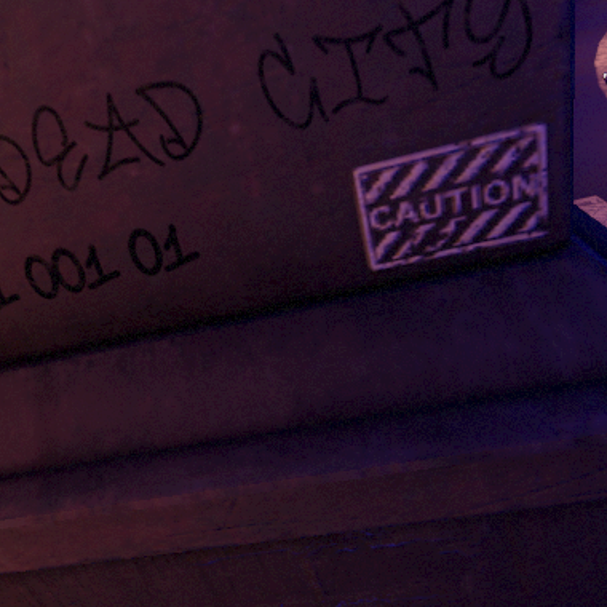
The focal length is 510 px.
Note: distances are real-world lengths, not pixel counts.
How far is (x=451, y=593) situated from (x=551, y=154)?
2.87 m

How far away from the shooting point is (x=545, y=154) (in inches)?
101

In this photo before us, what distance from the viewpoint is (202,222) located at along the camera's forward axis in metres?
2.63

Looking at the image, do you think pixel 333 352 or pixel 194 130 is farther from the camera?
pixel 333 352

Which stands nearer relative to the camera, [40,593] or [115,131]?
[115,131]

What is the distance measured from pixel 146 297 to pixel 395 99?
1693 millimetres

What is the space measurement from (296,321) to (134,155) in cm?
127

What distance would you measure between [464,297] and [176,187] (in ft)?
5.33

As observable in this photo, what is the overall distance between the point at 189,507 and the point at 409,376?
135cm

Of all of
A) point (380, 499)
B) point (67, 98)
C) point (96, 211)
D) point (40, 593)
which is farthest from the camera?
point (40, 593)

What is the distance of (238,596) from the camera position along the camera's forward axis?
3.75 m

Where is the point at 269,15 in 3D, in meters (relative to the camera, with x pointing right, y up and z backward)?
(-0.15, 1.26, -2.10)

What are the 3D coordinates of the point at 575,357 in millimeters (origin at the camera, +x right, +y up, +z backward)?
(1315, -238, -2801)

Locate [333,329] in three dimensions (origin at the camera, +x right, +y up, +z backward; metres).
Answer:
(0.14, -0.13, -2.92)

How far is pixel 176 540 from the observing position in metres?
2.92

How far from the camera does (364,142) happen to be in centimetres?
246

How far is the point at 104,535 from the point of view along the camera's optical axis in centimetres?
288

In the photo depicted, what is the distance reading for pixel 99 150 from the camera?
237 cm

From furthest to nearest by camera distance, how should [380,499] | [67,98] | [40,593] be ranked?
1. [40,593]
2. [380,499]
3. [67,98]

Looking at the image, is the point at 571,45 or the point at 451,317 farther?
the point at 451,317

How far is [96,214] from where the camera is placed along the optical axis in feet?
8.40

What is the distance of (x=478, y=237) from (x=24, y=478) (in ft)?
9.54

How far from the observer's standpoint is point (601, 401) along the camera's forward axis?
2709mm
